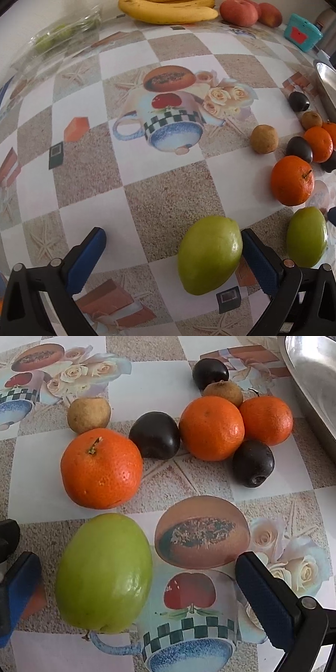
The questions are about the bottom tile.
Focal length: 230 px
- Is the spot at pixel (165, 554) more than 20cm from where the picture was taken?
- Nope.
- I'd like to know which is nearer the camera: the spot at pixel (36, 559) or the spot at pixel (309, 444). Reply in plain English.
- The spot at pixel (36, 559), by the look of it.
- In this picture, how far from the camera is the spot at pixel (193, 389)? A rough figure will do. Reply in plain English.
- Looks like 15cm.
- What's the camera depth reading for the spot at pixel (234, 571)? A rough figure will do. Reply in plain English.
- Looks like 12cm.
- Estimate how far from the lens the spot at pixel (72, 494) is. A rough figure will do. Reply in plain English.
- About 10cm.
